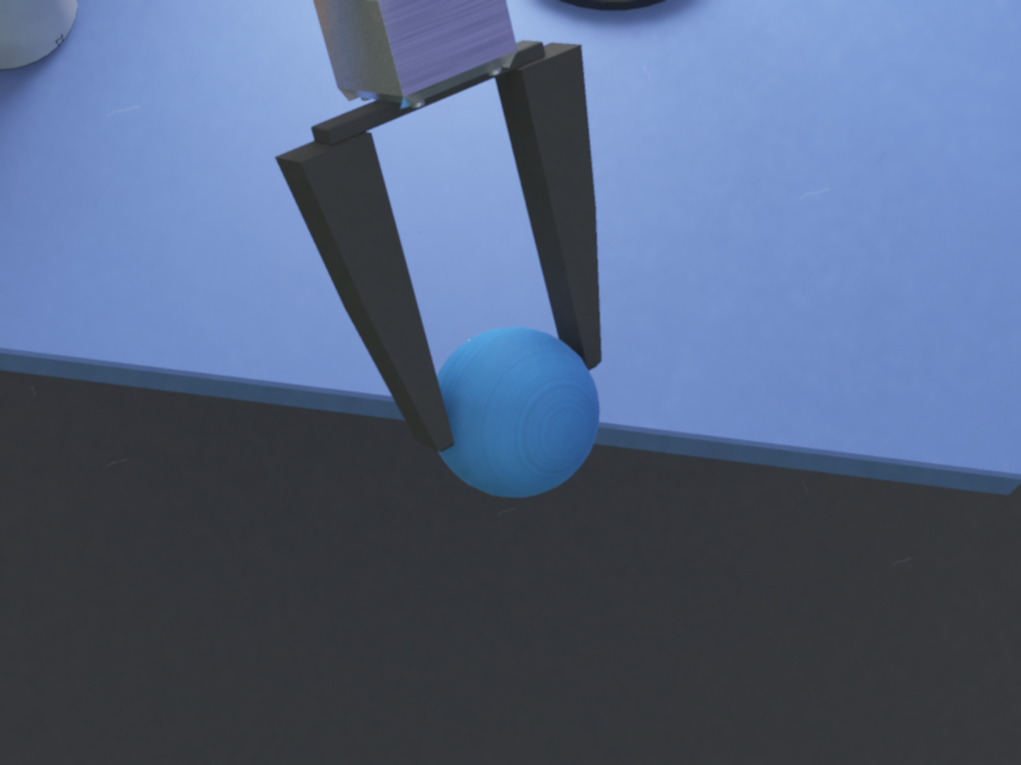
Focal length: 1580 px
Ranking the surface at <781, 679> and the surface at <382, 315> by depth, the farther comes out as the surface at <781, 679>.
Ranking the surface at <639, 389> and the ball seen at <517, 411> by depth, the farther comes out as the surface at <639, 389>.
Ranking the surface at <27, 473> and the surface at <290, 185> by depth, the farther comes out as the surface at <27, 473>.
